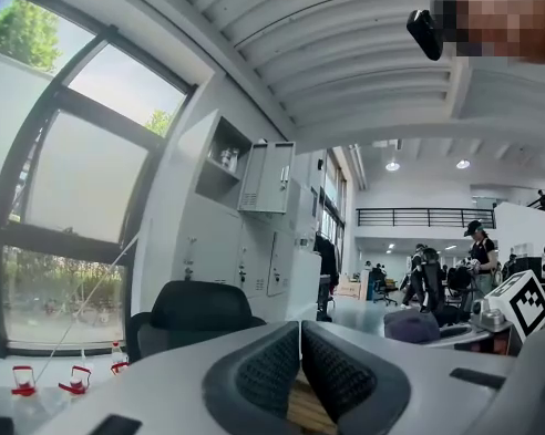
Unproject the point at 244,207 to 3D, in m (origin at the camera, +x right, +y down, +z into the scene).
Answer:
(-0.148, -0.053, 0.892)

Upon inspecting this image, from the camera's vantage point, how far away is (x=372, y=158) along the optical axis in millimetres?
5659

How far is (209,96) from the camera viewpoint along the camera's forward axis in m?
1.268

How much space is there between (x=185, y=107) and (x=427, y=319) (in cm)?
189.3

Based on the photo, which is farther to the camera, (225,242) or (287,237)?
(287,237)

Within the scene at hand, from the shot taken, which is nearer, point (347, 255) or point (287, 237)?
point (287, 237)

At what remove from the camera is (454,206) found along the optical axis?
404.9cm

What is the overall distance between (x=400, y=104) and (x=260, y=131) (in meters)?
1.611

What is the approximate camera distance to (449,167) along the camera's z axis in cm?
416.6

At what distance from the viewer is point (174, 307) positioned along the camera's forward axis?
51.0 cm

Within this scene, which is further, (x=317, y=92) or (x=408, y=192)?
(x=408, y=192)

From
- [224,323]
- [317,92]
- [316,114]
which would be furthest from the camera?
[316,114]

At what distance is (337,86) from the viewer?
4.951 feet

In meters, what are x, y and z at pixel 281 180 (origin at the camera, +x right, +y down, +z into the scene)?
(0.047, -0.193, 0.886)

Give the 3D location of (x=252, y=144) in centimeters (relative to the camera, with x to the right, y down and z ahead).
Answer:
(-13.0, -44.4, 100.8)

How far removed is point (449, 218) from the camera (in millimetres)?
4194

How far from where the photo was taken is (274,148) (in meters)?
0.965

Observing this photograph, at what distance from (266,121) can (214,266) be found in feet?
5.915

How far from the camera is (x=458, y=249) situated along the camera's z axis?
3905 mm

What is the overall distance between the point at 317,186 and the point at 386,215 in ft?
13.976

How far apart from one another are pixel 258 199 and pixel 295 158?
1.797 meters

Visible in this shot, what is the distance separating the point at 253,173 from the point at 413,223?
21.861 ft

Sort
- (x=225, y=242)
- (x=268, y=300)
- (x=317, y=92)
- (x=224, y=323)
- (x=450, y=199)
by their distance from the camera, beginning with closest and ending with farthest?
(x=224, y=323) → (x=225, y=242) → (x=268, y=300) → (x=317, y=92) → (x=450, y=199)
